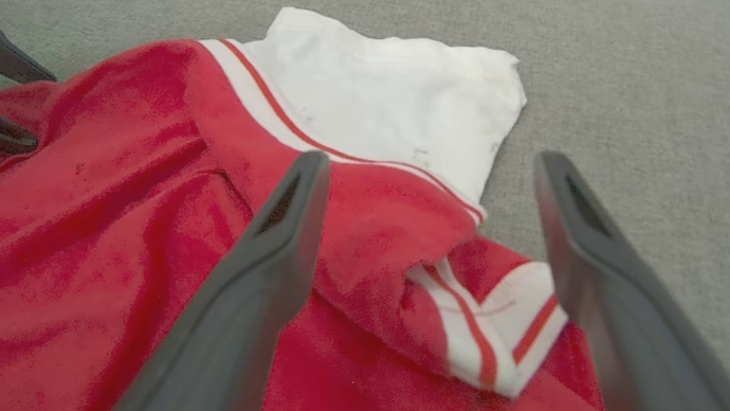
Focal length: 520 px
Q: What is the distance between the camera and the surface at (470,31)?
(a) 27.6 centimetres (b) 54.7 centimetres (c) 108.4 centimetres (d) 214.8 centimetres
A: (a)
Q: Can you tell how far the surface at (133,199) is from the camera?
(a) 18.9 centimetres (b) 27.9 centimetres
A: (a)
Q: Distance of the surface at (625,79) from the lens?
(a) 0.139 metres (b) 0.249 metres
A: (b)
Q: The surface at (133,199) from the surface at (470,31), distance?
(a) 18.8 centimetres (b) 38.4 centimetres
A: (a)
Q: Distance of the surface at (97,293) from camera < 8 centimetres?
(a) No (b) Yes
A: (a)
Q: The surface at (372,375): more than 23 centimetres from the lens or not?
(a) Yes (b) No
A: (b)
